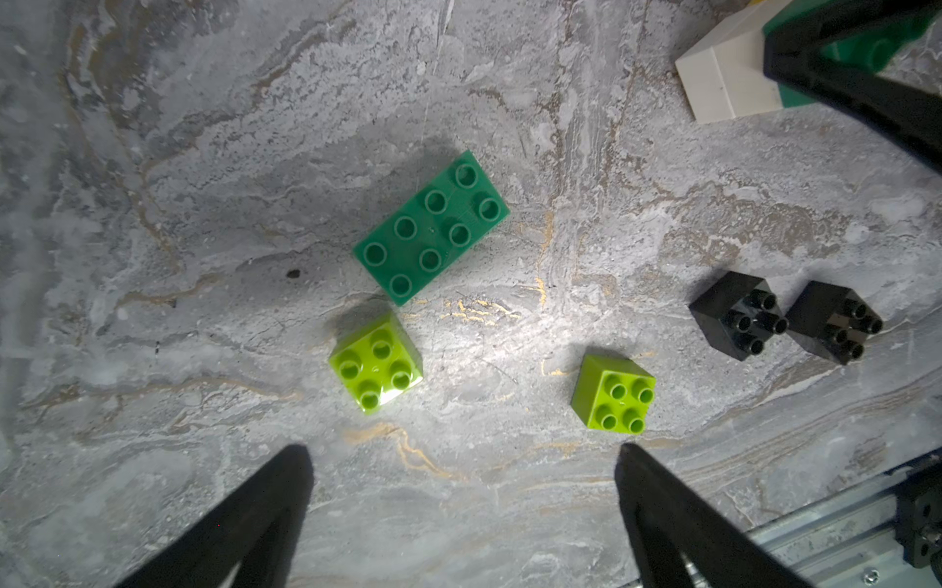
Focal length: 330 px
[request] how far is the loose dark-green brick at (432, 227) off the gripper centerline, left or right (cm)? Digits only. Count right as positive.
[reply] -1.3
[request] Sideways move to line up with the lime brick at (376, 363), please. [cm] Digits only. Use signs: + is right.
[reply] -3.9
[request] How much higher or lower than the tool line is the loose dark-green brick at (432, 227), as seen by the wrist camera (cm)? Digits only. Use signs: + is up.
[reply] +4.5
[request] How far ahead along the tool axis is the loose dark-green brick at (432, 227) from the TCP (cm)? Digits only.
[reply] 6.9
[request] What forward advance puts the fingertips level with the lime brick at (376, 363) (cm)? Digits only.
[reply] 5.2
